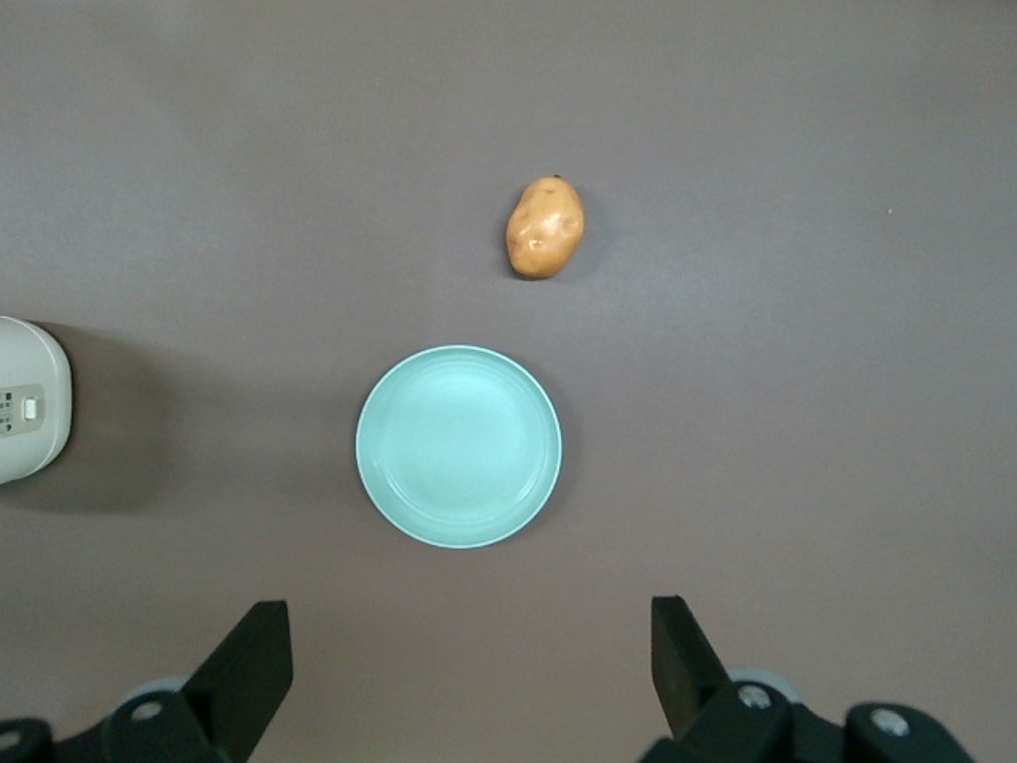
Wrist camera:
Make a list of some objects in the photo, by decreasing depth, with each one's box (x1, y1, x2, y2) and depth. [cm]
- turquoise plate: [356, 345, 561, 548], 60.8 cm
- brown potato: [505, 175, 585, 278], 54.4 cm

